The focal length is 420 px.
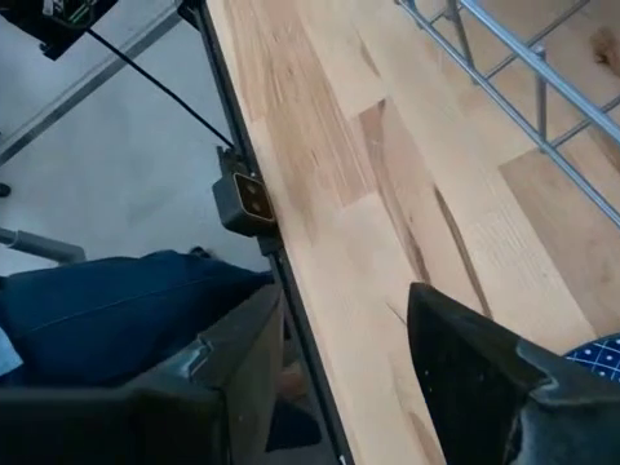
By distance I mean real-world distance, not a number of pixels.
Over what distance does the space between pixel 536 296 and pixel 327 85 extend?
25.3 centimetres

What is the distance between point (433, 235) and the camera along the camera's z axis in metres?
0.32

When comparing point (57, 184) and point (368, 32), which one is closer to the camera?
point (368, 32)

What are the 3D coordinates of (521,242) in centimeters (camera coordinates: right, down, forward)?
(14.5, 0.7, 28.7)

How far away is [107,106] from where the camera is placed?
1.80 meters

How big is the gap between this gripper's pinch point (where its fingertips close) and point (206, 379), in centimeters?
5.6

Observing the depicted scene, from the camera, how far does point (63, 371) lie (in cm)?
64.9

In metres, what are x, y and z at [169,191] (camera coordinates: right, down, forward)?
(-0.503, -0.146, 1.501)

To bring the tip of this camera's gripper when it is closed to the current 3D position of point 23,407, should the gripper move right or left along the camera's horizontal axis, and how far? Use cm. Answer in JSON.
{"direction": "left", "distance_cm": 3.4}

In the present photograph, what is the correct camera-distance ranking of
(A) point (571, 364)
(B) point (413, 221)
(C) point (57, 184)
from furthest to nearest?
(C) point (57, 184) > (B) point (413, 221) > (A) point (571, 364)

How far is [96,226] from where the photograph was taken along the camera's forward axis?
166.6 centimetres

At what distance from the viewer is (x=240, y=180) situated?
14.21 inches

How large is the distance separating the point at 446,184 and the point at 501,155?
4.4 cm

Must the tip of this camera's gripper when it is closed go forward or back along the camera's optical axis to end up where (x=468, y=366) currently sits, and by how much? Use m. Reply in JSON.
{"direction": "back", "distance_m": 0.034}

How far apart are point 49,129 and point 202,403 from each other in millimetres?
2377

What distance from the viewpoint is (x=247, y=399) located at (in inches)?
2.63

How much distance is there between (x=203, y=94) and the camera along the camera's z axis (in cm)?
149.9

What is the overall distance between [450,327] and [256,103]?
390 mm

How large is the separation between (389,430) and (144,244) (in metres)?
1.37

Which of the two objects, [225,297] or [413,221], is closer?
[413,221]

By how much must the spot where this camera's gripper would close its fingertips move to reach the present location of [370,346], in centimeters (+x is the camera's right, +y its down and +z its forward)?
(3.6, 6.9, 21.2)

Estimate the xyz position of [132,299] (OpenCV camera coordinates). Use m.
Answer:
(-0.280, 0.105, 0.660)

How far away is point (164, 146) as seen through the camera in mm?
1566

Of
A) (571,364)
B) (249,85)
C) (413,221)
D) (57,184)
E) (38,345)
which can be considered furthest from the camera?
(57,184)

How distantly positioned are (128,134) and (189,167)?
40.8 cm

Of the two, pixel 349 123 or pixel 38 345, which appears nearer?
pixel 349 123

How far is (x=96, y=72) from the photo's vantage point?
1892 mm
